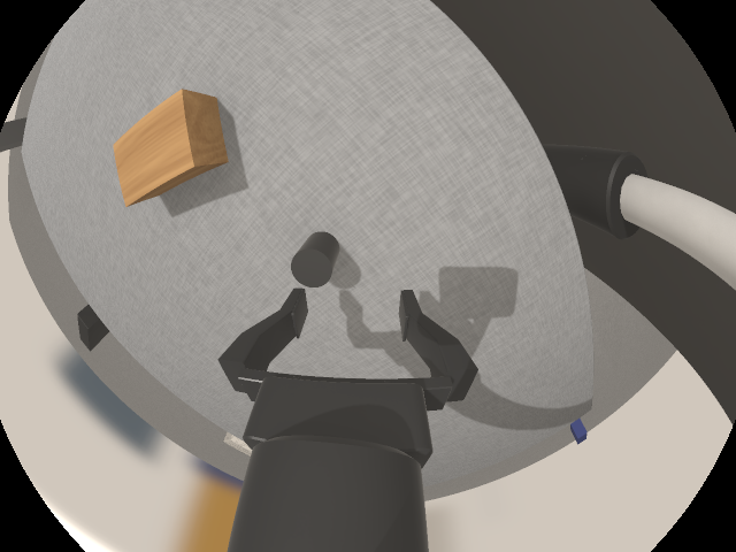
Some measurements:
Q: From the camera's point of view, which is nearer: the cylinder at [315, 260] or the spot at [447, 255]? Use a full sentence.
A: The cylinder at [315, 260] and the spot at [447, 255] differ in depth, and the closer of them is the cylinder at [315, 260].
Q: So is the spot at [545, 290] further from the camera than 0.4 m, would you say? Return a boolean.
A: false
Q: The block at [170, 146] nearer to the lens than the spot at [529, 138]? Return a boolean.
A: true
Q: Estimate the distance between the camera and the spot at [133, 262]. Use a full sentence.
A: The spot at [133, 262] appears at a camera distance of 0.196 m.
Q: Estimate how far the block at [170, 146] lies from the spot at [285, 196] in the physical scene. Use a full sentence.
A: The spot at [285, 196] and the block at [170, 146] are 0.094 m apart.
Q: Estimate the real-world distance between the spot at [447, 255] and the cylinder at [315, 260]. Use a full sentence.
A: The cylinder at [315, 260] lies at a distance from the spot at [447, 255] of about 0.102 m.
